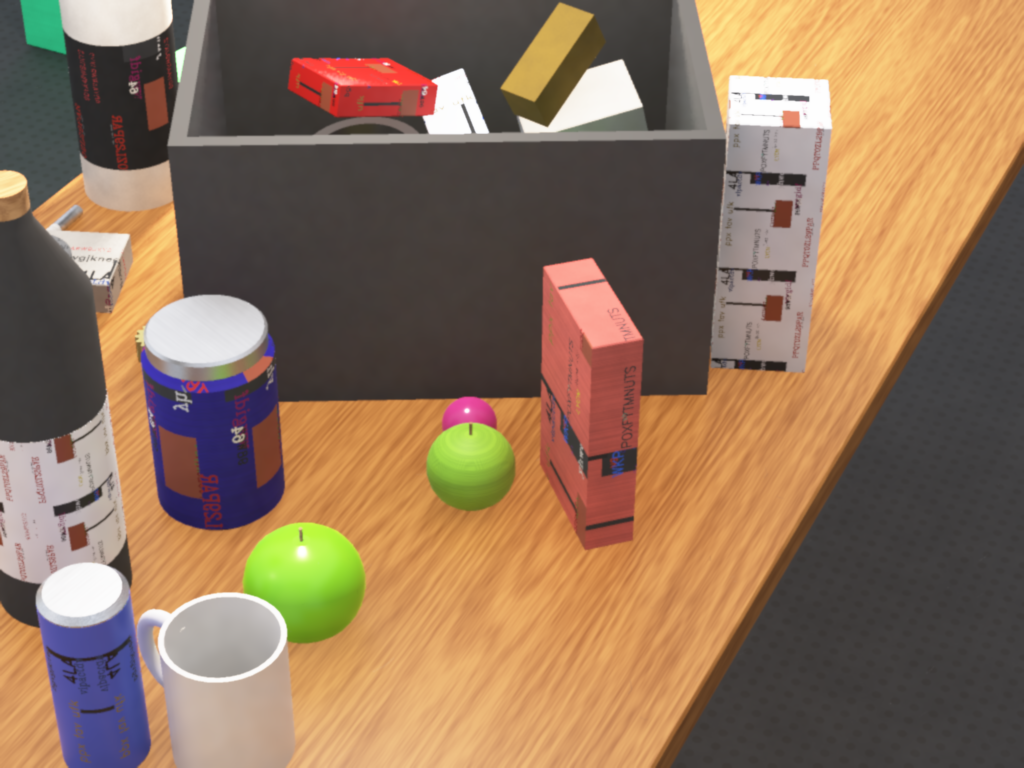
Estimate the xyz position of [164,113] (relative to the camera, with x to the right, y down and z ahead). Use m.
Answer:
(-0.285, -0.222, 1.737)

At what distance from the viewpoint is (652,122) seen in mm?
1719

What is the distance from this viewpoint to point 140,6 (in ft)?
5.48

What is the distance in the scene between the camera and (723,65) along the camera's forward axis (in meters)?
1.98

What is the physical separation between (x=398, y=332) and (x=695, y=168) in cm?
24.8

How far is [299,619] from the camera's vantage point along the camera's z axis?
4.339 ft

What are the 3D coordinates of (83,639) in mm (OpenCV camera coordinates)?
(-242, 144, 1194)

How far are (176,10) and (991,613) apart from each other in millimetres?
1817

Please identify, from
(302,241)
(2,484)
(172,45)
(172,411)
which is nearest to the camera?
(2,484)

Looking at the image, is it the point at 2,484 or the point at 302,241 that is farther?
the point at 302,241

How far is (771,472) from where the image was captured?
150.5 centimetres

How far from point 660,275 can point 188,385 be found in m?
0.35

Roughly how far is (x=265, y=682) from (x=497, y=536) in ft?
0.89

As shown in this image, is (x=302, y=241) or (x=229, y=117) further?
(x=229, y=117)

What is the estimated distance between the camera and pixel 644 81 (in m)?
1.70

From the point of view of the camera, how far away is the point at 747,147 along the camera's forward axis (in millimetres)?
1485

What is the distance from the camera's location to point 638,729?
1.30m
